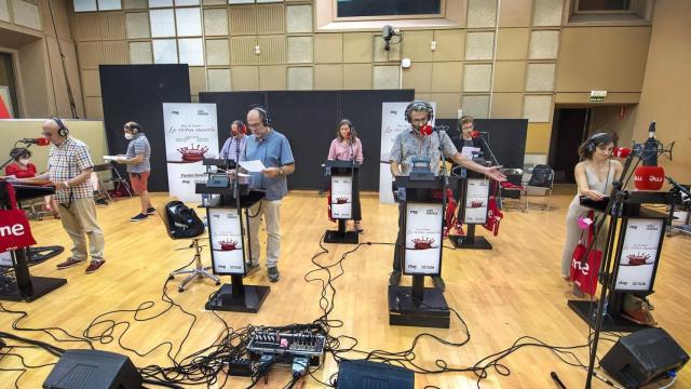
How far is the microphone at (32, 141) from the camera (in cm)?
306.6
